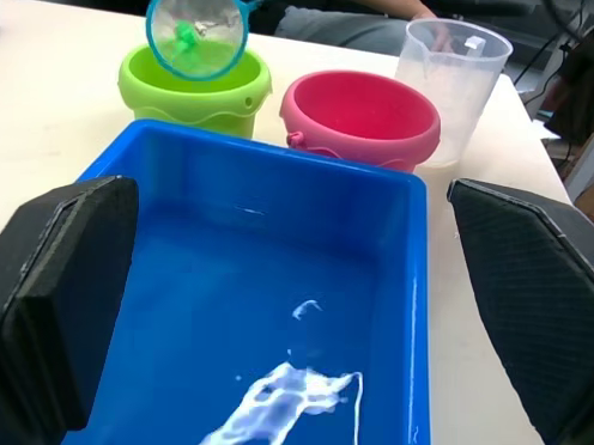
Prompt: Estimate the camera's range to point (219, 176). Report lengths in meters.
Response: 0.324

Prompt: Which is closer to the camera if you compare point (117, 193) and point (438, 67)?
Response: point (117, 193)

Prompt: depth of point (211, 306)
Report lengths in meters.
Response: 0.285

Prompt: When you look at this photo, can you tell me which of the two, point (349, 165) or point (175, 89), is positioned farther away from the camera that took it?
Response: point (175, 89)

